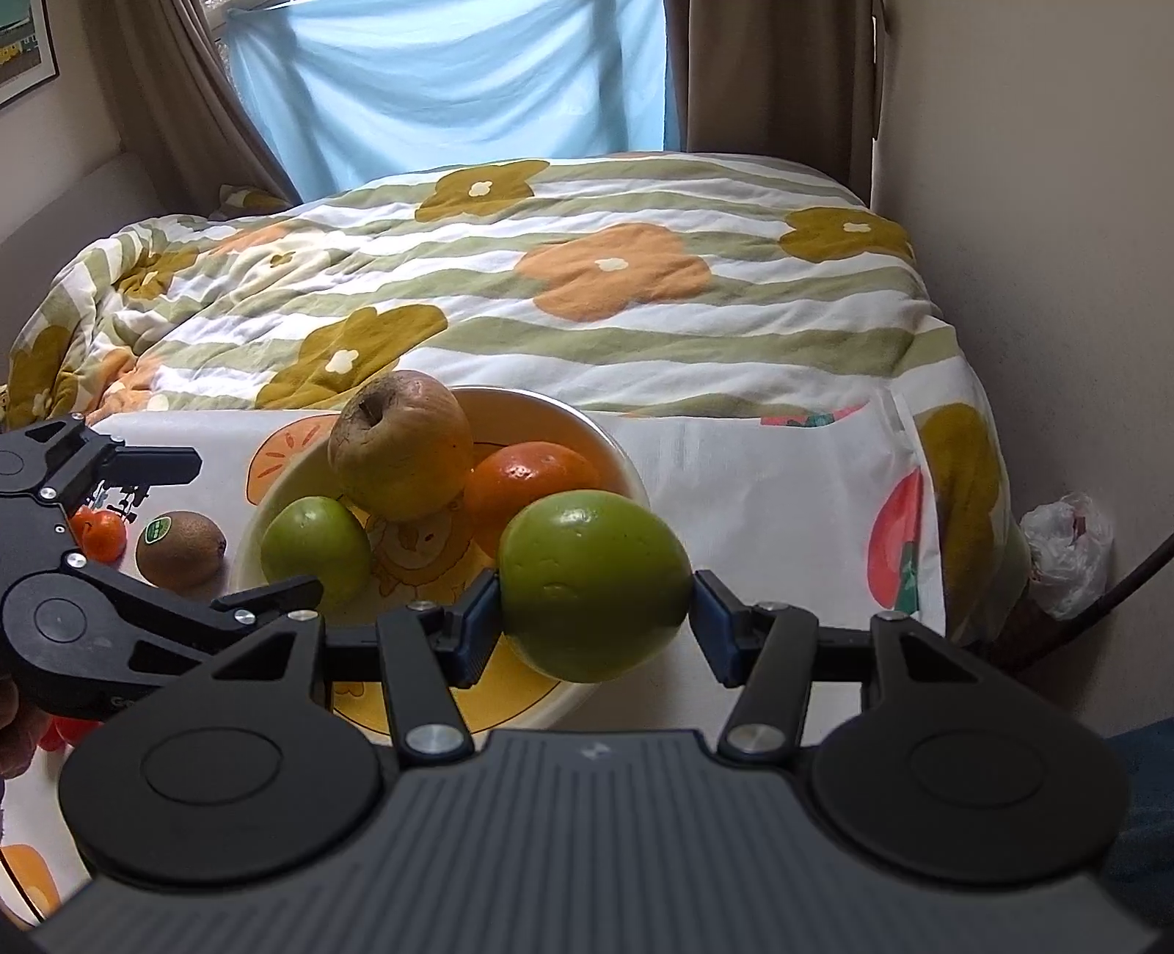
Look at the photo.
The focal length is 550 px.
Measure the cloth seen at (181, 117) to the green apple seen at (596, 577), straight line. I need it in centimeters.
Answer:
197.3
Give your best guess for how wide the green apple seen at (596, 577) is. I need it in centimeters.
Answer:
4.5
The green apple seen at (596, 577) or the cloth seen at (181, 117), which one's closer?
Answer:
green apple
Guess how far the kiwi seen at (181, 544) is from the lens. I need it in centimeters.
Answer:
24.0
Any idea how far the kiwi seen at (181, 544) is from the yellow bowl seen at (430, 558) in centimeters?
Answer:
15.2
